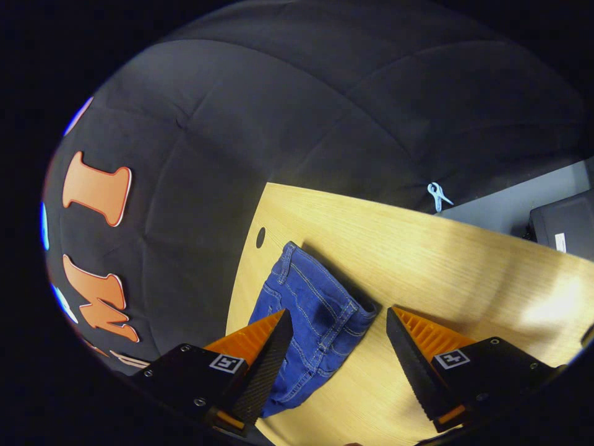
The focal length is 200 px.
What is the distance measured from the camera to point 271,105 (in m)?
0.433

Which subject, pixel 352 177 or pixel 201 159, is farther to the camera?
pixel 352 177

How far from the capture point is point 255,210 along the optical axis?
0.591 metres

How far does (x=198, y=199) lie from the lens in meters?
0.497

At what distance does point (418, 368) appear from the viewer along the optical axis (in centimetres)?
5.7

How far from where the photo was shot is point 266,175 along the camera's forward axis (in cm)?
57.9

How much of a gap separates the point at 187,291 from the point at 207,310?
11.3 cm

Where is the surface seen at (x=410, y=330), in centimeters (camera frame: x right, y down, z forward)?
(6.4, 7.3, 8.7)

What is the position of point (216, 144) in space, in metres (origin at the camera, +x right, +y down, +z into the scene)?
(-0.230, -0.239, 0.475)

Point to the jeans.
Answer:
(313, 316)

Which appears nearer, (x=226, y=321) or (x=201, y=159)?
(x=201, y=159)

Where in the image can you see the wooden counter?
(461, 259)

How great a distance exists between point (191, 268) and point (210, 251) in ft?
0.285

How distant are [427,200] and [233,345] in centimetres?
82.0

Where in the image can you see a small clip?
(438, 194)

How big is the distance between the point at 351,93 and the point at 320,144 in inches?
7.52

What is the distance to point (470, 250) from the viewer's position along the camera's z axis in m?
0.086

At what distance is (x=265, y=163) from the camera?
0.557 metres

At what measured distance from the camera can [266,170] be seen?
1.871ft

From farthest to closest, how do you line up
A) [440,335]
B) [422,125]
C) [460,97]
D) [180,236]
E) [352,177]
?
[352,177] > [180,236] > [422,125] > [460,97] > [440,335]
